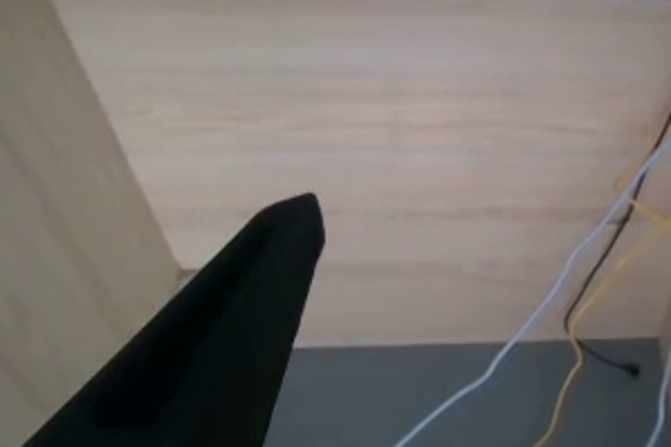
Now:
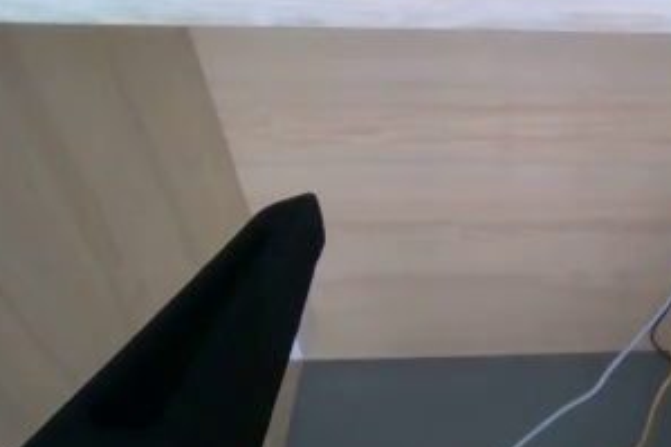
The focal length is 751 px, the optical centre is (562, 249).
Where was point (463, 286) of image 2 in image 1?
[370, 274]
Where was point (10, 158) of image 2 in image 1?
out of view
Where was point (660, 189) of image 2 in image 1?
[555, 176]
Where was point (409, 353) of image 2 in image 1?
[326, 342]
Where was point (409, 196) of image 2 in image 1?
[302, 183]
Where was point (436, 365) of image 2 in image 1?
[354, 354]
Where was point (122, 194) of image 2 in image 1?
out of view
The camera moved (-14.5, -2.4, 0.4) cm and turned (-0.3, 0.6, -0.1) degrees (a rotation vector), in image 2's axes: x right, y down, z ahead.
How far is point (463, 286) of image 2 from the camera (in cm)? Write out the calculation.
Match in image 1: (370, 274)
Lens distortion: small
Without the rotation = (370, 274) rotated by (0.3, -0.6, 0.1) degrees = (362, 270)
Parallax in x = 362 - 463 = -101 px
Pixels from centre = 362 - 562 = -200 px
Depth = (focal length * move right - pixels from centre * move ahead) / parallax = (751 * (-14.5) - (-200) * 0.4) / (-101) = (-10889.5 - (-80)) / (-101) = -10809.5 / (-101) = 107.0 cm
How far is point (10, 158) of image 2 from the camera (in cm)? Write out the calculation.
Match in image 1: out of view, so can't triangulate
Estimated depth: about 46.0 cm
